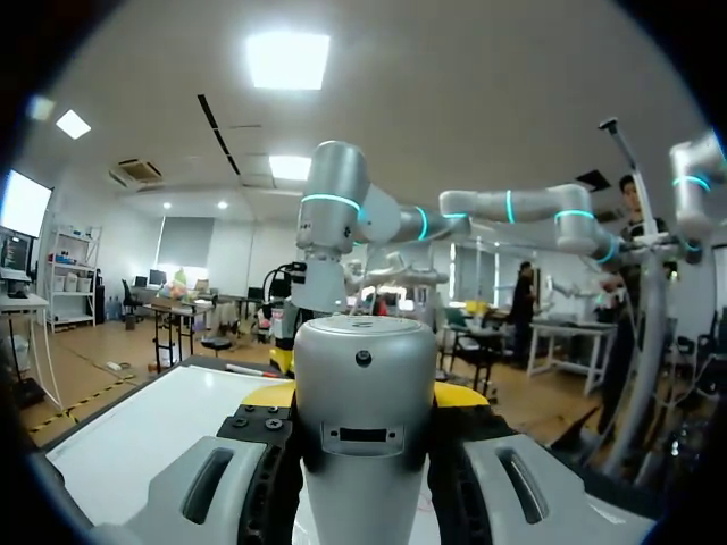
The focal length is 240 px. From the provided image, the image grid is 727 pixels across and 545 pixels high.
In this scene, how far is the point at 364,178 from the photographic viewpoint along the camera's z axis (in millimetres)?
385

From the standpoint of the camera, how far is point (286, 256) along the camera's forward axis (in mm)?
4781

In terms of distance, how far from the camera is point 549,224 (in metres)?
3.67

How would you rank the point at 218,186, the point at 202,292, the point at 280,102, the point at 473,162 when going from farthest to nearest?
the point at 202,292 > the point at 218,186 > the point at 473,162 > the point at 280,102

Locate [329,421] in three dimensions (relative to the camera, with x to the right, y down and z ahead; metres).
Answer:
(-0.013, 0.046, 0.069)

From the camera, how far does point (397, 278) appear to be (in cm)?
160.6

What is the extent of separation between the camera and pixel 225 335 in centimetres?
307.7

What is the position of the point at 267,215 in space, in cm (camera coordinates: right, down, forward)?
(-209.1, -135.4, 452.6)

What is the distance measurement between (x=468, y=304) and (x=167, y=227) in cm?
666.4

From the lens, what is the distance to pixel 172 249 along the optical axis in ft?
12.35

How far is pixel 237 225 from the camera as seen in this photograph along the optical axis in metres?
4.40

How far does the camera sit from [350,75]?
140.3cm

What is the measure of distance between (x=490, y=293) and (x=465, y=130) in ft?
12.20

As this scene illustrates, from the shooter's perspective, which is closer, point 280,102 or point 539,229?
point 280,102

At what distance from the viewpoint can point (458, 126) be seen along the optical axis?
1.92m

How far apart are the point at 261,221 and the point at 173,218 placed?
2.13 m

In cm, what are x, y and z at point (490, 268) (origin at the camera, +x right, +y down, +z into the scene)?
(265.0, -26.9, 480.9)

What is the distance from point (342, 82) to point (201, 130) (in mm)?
1687

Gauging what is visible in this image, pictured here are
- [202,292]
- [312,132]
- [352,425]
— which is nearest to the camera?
[352,425]

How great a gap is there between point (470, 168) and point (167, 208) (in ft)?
18.57

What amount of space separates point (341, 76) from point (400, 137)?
102.7 cm

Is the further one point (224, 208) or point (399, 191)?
point (224, 208)

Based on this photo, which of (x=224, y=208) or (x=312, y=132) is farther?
(x=224, y=208)
